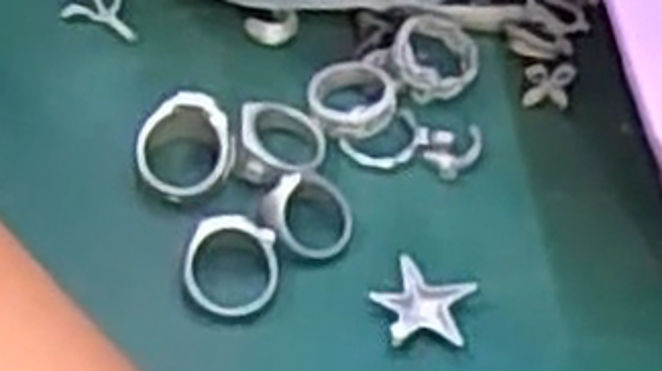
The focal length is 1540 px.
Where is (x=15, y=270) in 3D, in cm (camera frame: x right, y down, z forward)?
(-6.3, 1.7, 30.2)

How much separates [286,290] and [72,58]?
0.302ft

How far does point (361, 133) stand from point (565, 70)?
62mm

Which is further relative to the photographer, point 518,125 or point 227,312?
point 518,125

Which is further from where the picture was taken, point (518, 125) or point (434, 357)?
point (518, 125)

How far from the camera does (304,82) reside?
1.355ft

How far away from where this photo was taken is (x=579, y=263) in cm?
39.2

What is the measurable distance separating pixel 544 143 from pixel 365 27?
0.059 metres

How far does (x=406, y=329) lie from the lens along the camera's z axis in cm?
37.0

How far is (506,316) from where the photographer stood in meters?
0.379

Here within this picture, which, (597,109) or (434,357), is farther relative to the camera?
(597,109)

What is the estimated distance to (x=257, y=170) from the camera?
39.1 cm

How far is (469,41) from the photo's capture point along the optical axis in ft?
1.401

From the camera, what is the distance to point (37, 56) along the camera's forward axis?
0.413 metres

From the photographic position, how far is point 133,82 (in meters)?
0.407

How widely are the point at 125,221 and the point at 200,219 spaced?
0.066 ft

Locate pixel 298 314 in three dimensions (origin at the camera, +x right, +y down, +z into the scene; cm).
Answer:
(-0.8, 3.1, 37.3)

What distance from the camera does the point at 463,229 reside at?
0.394 meters

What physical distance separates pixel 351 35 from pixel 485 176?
59 millimetres

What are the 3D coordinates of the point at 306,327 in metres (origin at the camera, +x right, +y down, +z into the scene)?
(-0.006, 0.034, 0.371)

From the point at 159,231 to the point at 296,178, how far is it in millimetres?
37
